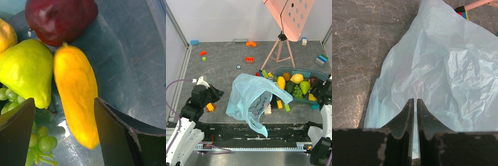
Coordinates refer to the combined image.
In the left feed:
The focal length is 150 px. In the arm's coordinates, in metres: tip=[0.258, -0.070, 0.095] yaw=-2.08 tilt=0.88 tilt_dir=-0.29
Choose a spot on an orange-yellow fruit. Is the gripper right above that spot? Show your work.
Orange-yellow fruit: at (75, 90)
Where the gripper would land: (68, 98)
Gap right in the image ≈ 0.007 m
Gap up in the image ≈ 0.010 m
Image right, in the arm's axes = (cos(yaw), sin(yaw)) = (cos(-2.08), sin(-2.08)) = (-0.487, -0.873)
Image up, in the arm's axes = (-sin(yaw), cos(yaw)) = (0.873, -0.487)
Move = gap right × image right + gap up × image up = 0.007 × (-0.487, -0.873) + 0.010 × (0.873, -0.487) = (0.005, -0.011) m
New position = tip + move = (0.258, -0.070) + (0.005, -0.011) = (0.263, -0.081) m
Distance to move = √(0.005² + (-0.011)²) = 0.012 m
Lined up (within 0.02 m)? 0.012 < 0.02, so yes
